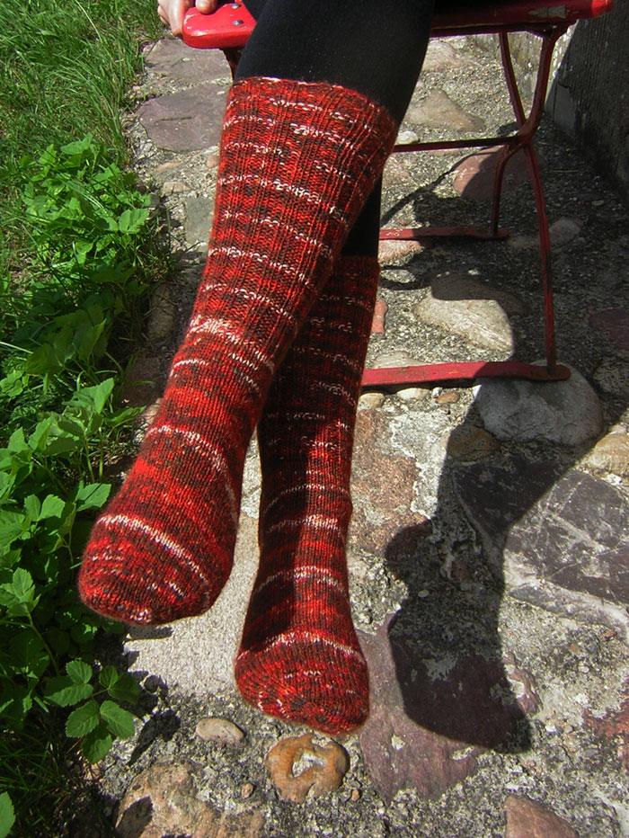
**Question:** need distance the green leaf at (29,654) to the spot at pixel (448,567)
A) 41 cm
B) 22 cm
**Answer:** A) 41 cm

**Question:** Between the knitted red sock at (235,339) and the rock at (432,713), what's the distance?
A) 5 cm
B) 39 cm
C) 9 cm
D) 19 cm
**Answer:** B) 39 cm

**Question:** What's the z-distance of the spot at pixel (511,223) from the camera?
A) 100 cm
B) 159 cm
**Answer:** B) 159 cm

**Question:** Quick one: depth of the green leaf at (29,654)?
A) 20 cm
B) 34 cm
C) 99 cm
D) 58 cm
**Answer:** C) 99 cm

